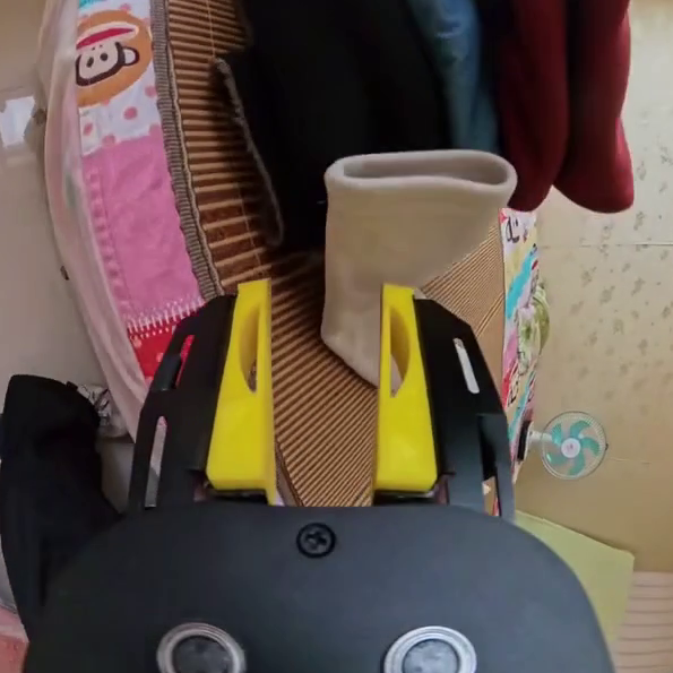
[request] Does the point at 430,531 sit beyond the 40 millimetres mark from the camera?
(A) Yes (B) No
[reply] A
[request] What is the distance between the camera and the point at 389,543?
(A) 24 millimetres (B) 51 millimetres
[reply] B
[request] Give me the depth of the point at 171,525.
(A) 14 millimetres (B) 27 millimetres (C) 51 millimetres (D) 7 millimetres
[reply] C
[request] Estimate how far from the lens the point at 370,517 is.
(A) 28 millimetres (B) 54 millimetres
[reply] B
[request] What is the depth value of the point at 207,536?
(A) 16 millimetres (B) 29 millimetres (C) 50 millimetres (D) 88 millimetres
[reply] C
